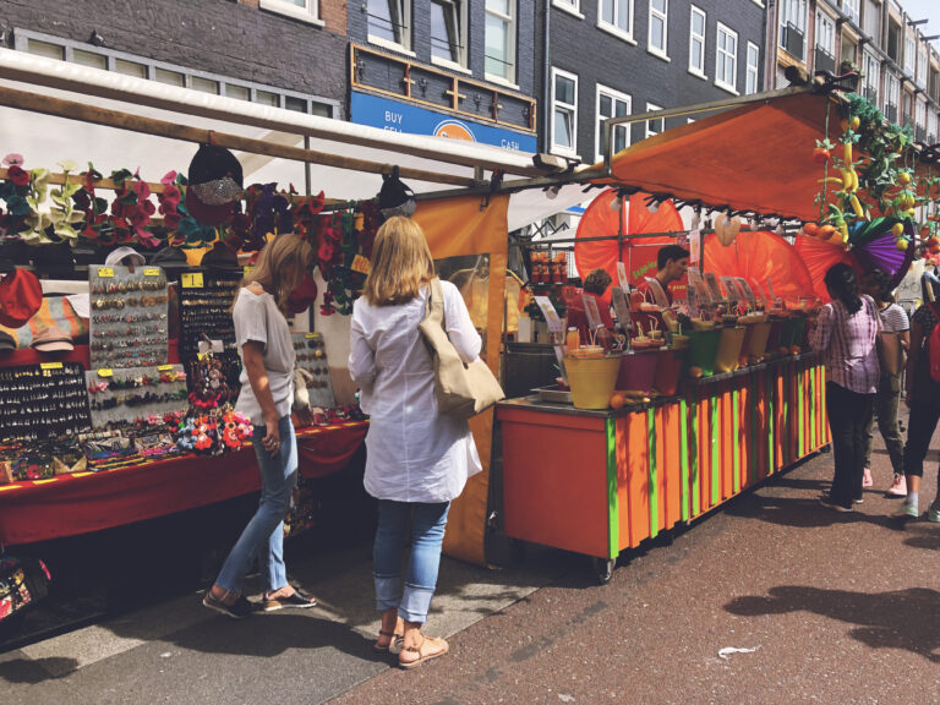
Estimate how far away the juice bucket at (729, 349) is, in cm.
521.5
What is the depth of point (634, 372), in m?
4.30
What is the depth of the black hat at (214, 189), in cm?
377.7
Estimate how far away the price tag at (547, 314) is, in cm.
432.0
